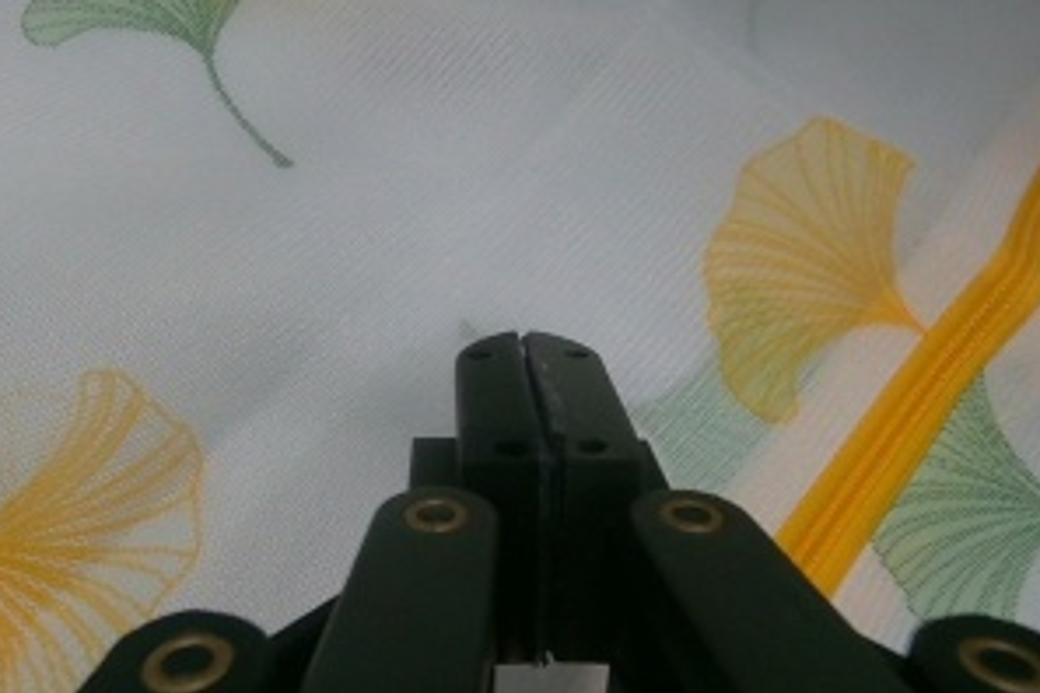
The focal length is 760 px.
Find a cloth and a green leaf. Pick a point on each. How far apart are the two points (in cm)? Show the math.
Cloth: at (138, 236), depth ≈ 11.7 cm
Green leaf: at (971, 523), depth ≈ 11.6 cm
Gap across the image ≈ 13.6 cm
Depth gap = 11.7 - 11.6 = 0.1 cm
Straight-line distance = sqrt(gap across the image^2 + depth gap^2) = sqrt(13.6^2 + 0.1^2) = 13.6 cm
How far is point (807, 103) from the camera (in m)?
0.141
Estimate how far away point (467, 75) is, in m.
0.135
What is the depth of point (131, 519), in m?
0.102
